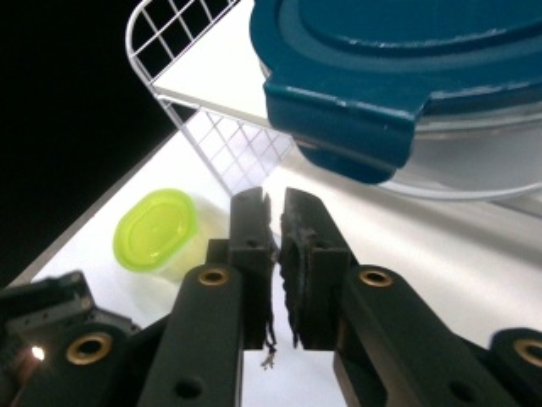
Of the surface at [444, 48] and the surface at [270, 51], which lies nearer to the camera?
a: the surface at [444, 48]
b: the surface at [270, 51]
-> a
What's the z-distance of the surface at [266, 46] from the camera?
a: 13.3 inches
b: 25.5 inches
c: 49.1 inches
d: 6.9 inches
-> d
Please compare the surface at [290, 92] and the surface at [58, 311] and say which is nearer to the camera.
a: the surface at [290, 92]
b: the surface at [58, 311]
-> a
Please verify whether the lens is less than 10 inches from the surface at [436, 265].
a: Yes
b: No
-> b
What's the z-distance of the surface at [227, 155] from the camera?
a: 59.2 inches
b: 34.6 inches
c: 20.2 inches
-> c
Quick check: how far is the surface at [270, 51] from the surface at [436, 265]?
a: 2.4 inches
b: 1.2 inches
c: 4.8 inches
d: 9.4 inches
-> d
